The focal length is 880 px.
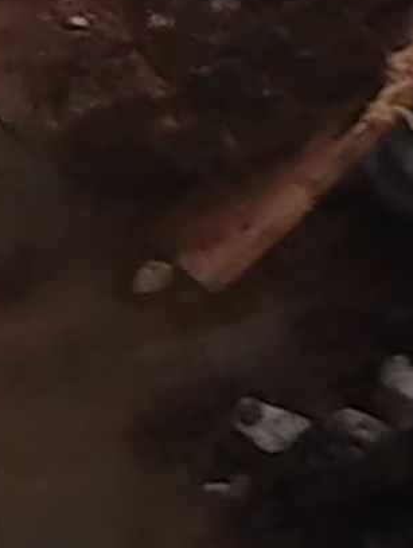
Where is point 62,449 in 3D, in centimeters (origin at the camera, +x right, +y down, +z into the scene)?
(-12.3, 14.9, 76.9)

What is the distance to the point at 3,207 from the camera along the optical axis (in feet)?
2.483

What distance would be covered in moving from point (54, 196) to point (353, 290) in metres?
0.276

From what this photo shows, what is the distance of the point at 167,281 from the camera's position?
784 millimetres

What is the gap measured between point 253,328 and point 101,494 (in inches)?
7.54

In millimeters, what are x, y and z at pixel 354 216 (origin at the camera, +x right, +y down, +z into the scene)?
(138, -54, 808)

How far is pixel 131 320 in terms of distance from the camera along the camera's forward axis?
777 mm

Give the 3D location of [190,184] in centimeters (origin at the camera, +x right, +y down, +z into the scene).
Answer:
(-1.4, -8.0, 77.6)

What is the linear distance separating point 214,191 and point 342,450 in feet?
0.826

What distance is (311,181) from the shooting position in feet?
2.422

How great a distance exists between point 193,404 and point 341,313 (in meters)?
0.153

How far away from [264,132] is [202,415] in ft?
0.832

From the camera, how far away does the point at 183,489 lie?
0.765 meters

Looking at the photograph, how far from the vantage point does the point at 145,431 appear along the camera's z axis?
770 millimetres

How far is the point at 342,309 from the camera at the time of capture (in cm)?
78.3

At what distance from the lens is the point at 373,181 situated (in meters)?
0.791

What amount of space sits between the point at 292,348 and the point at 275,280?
0.209ft

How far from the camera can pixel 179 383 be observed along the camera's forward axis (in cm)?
77.4
